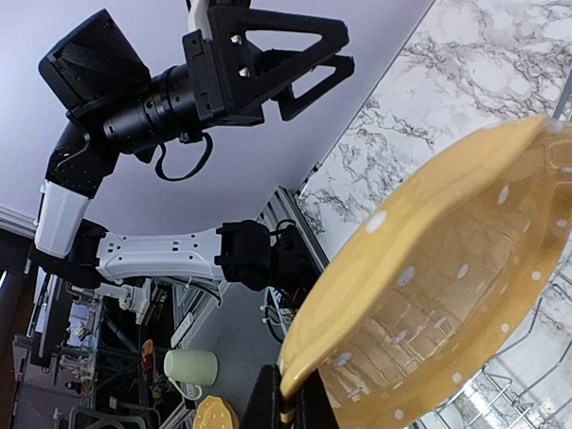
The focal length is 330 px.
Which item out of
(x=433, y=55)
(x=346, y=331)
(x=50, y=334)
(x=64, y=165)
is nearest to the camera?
(x=346, y=331)

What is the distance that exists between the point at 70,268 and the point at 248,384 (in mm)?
367

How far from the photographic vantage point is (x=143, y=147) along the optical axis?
10.20 inches

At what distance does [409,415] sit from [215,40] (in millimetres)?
253

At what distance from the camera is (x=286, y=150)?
634 mm

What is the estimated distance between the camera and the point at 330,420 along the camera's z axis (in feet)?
0.208

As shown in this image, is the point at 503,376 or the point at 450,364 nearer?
the point at 450,364

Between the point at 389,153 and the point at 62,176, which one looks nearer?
the point at 62,176

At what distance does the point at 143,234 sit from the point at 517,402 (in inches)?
27.63

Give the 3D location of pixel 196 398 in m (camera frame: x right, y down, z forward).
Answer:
(-0.197, 0.411, 0.632)

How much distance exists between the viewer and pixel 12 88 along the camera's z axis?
0.397 metres

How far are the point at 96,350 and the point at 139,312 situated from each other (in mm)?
2125

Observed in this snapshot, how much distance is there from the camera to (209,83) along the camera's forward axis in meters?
0.176

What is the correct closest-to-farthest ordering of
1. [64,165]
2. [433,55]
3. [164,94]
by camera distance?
[164,94] < [64,165] < [433,55]

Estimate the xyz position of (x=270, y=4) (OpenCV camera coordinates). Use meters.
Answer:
(-0.024, -0.350, 0.467)

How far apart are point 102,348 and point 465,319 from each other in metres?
3.520

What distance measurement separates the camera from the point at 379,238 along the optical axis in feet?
0.258

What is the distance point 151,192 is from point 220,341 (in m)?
0.354

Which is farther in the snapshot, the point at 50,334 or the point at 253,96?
the point at 50,334

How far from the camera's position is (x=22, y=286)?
3386 mm

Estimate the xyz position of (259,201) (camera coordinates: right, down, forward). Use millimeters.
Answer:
(-57, -28, 694)

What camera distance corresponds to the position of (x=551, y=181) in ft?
0.422

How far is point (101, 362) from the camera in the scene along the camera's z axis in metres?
2.694
